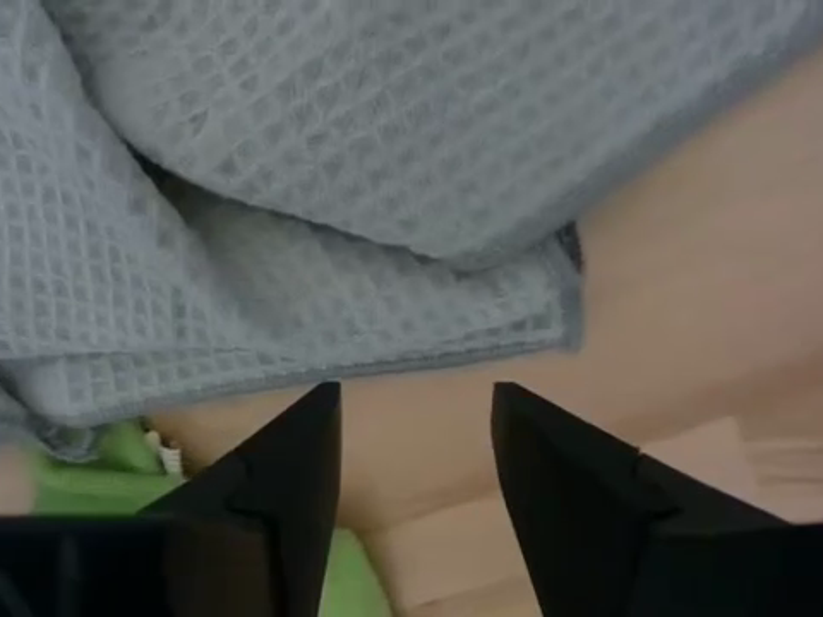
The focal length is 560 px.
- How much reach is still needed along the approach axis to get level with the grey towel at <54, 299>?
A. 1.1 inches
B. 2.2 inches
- B
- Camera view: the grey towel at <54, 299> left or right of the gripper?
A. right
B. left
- B
